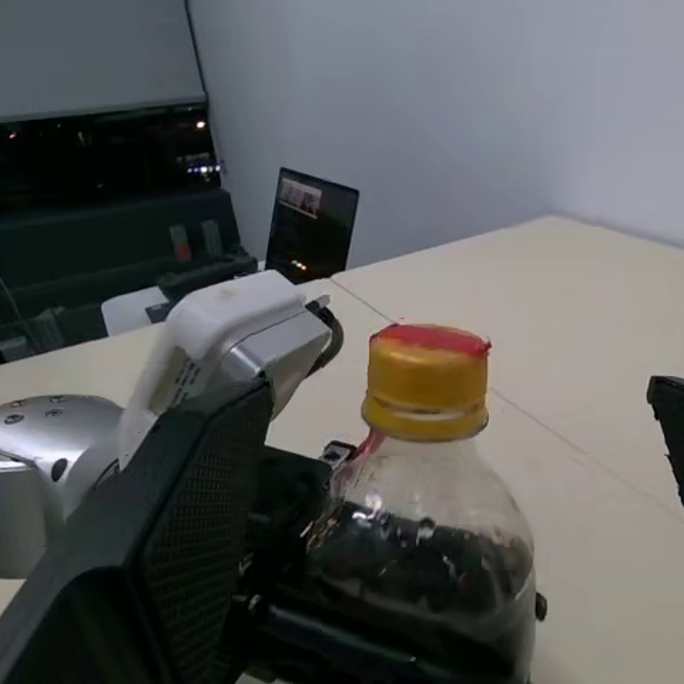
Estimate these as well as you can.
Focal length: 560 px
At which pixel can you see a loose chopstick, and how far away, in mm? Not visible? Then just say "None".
None
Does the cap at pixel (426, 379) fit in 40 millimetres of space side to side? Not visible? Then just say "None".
yes
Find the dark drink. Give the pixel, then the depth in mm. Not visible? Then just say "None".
(435, 559), 129 millimetres
